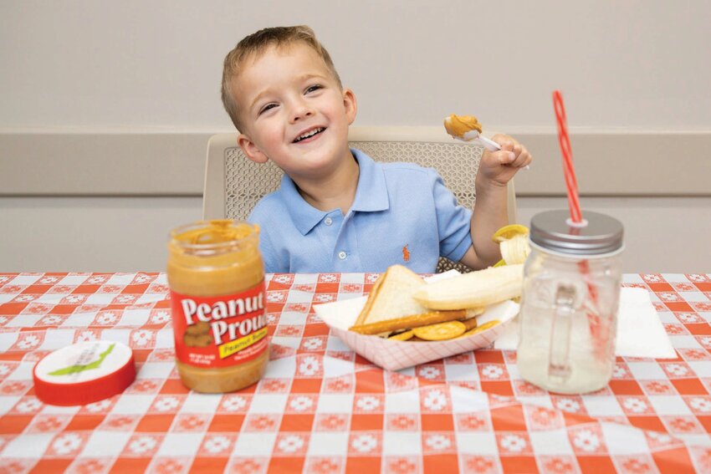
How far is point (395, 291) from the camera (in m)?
0.77
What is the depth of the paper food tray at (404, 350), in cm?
70.4
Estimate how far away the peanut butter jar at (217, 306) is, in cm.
62.6
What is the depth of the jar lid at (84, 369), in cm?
67.6
